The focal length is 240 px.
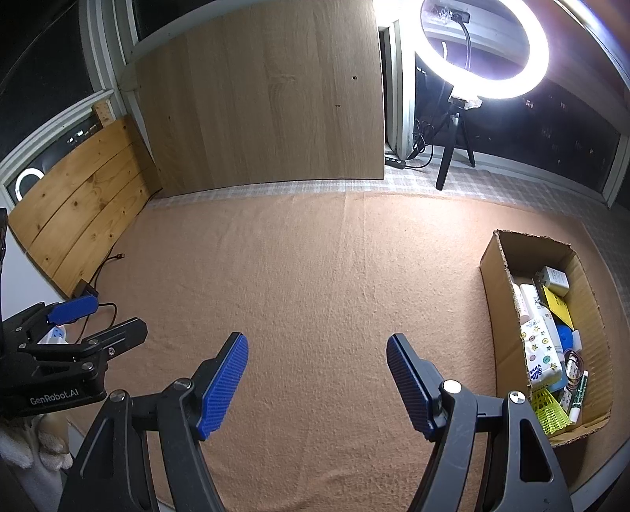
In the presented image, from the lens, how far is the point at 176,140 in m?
0.443

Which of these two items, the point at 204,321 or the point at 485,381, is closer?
the point at 485,381

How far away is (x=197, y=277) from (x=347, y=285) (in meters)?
0.226

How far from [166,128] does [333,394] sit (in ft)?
2.063

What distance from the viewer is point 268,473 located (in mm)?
172

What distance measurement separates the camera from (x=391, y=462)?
16.7 centimetres

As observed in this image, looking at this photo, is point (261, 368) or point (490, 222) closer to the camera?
point (261, 368)

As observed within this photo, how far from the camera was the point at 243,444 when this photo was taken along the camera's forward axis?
0.632 ft

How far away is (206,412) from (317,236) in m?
0.318

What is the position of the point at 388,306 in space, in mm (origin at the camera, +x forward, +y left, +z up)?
(275, -85, -39)

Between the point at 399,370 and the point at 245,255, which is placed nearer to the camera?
the point at 399,370

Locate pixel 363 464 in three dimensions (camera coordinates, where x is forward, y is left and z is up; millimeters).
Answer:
(171, -45, -177)

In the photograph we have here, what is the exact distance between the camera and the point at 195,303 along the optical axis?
1.029 feet

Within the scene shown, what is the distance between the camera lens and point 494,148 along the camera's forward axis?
45.6 centimetres

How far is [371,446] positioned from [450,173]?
21.10 inches

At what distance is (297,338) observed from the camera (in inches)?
10.43

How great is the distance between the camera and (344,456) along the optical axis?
0.178 m

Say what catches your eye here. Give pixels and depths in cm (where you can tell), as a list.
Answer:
- marker (581, 394)
- yellow shuttlecock (547, 410)
- tabletop (315, 275): 31.7 cm
